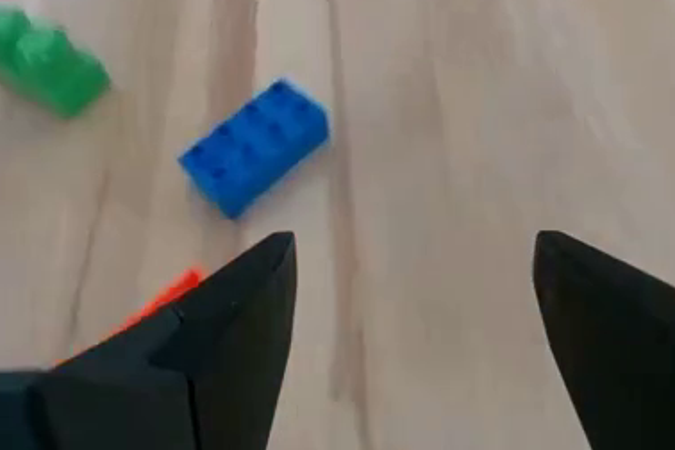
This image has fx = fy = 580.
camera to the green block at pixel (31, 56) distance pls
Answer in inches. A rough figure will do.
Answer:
around 11in
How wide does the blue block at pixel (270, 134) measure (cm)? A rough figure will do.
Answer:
around 3cm
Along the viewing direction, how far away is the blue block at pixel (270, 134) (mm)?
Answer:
around 261mm
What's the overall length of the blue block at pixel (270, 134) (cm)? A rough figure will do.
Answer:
around 6cm
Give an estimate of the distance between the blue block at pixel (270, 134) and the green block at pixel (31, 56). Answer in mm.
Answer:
around 128mm
